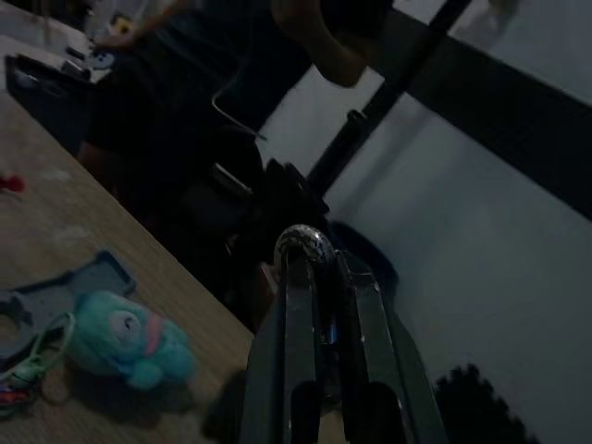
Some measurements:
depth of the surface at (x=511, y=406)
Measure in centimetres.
97.3 centimetres.
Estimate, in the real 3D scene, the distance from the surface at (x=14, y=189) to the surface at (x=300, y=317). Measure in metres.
0.408 metres.
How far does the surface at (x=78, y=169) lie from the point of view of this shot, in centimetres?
45.3 centimetres.
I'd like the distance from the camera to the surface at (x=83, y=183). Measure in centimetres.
43.9 centimetres.
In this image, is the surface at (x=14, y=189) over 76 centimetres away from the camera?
No.
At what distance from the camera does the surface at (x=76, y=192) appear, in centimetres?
42.1 centimetres.
